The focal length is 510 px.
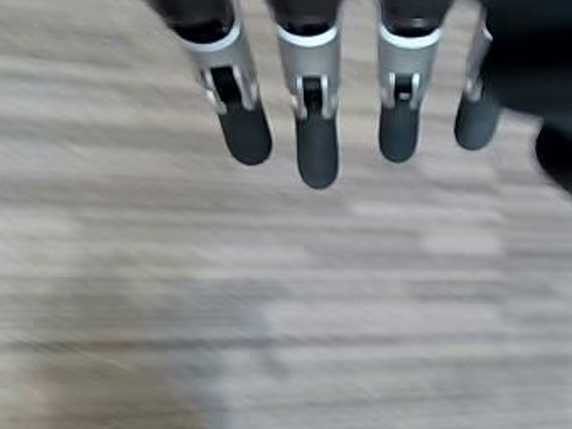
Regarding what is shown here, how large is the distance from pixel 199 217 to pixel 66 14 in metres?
0.271

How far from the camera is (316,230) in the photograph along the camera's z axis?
605 millimetres

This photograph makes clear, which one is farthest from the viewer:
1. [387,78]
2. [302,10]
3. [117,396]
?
[117,396]

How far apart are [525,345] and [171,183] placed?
46.4 cm

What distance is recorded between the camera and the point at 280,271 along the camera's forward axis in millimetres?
585

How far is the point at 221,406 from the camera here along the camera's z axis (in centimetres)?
53.5

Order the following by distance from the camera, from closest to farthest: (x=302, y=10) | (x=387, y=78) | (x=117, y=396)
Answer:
(x=302, y=10)
(x=387, y=78)
(x=117, y=396)

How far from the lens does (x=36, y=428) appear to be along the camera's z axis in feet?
1.690

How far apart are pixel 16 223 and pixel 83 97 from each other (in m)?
0.154

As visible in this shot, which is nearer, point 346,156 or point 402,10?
point 402,10

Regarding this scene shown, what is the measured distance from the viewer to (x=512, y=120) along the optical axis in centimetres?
68.5

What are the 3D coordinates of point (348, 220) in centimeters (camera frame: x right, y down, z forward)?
(7.6, 0.7, 61.3)

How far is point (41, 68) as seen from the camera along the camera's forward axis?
0.625m

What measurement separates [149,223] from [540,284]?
1.574 feet

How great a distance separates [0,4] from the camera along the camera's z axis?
25.23 inches

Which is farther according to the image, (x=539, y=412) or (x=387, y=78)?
(x=539, y=412)

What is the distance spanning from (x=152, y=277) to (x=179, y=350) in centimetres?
8.2

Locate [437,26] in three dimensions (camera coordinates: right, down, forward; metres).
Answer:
(0.042, -0.051, 0.140)

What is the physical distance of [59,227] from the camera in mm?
576

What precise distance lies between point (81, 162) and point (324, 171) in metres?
0.478

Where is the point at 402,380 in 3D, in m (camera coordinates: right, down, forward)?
(0.133, 0.191, 0.562)

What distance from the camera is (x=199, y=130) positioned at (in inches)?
24.56
